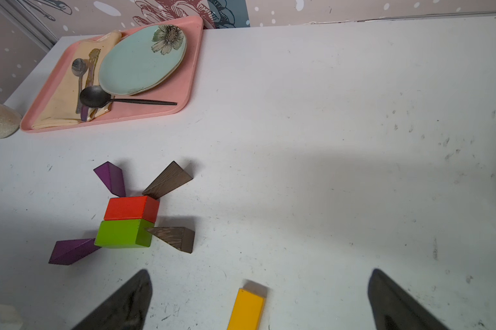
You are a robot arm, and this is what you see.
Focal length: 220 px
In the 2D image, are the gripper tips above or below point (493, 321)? above
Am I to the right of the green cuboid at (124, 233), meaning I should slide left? yes
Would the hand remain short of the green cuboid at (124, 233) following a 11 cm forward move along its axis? yes
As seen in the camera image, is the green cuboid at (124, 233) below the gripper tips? no
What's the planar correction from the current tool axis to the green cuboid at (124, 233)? left by 17.5 cm, down by 11.8 cm
